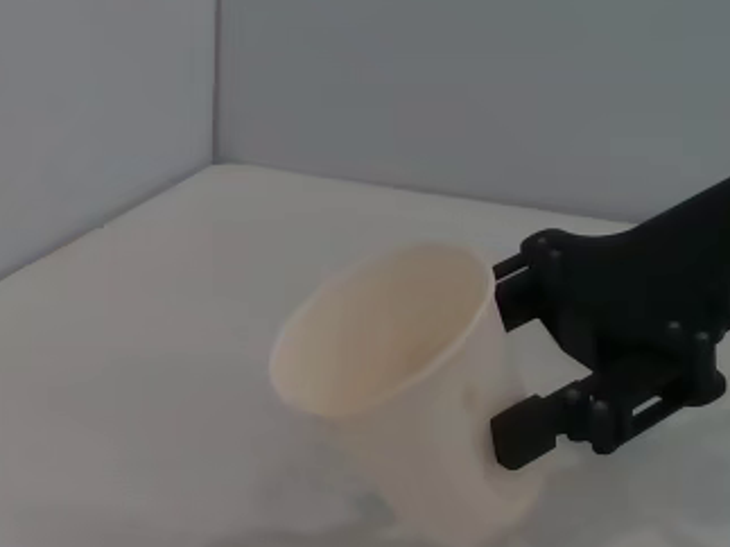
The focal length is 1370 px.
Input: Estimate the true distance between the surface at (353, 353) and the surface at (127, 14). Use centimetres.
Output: 38.8 cm
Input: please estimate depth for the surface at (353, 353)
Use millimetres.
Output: 467 mm
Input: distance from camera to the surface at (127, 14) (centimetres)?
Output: 78.7 cm
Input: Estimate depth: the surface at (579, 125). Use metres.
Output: 0.863 m
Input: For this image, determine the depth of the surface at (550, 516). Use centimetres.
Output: 54.0 cm
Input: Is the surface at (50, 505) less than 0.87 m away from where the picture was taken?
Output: yes
